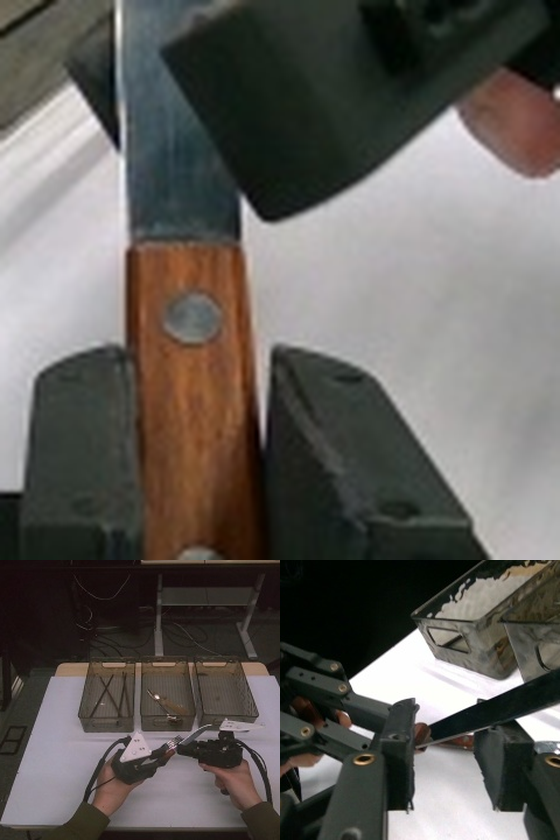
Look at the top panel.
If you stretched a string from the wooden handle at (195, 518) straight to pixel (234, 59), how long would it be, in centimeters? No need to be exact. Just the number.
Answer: 5
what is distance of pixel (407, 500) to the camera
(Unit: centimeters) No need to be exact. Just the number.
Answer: 7
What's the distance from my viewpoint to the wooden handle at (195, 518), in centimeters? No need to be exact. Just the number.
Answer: 9
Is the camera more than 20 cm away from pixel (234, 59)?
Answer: Nope
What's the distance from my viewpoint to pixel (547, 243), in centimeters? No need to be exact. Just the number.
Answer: 30
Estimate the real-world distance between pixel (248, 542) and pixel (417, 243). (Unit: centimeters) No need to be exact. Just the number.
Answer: 21
